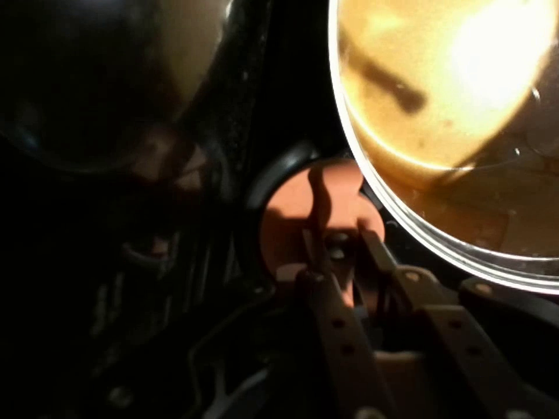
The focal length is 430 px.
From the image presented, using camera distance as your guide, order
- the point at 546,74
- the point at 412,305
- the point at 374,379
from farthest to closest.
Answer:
1. the point at 546,74
2. the point at 412,305
3. the point at 374,379

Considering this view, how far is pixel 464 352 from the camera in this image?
90 mm

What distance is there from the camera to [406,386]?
0.291 ft

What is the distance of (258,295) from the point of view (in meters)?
0.116

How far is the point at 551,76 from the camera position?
11.02 inches

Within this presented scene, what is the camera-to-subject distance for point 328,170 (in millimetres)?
170

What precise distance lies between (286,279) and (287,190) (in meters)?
0.051

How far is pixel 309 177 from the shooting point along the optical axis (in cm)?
17.5

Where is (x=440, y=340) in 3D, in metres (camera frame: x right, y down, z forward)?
(0.034, 0.028, 0.094)

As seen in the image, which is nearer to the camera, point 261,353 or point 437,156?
point 261,353

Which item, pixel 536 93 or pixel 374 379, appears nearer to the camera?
pixel 374 379

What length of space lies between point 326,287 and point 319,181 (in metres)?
0.060

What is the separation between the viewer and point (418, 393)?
0.087 m

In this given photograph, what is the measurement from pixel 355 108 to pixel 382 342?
184 millimetres

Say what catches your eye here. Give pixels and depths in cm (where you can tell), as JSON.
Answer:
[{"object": "back seal", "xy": [343, 189], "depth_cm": 17.0}, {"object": "black handle", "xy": [265, 177]}]

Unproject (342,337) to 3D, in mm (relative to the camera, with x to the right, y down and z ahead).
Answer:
(14, 28, 94)

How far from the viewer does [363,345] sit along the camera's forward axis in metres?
0.091

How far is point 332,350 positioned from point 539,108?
0.269m
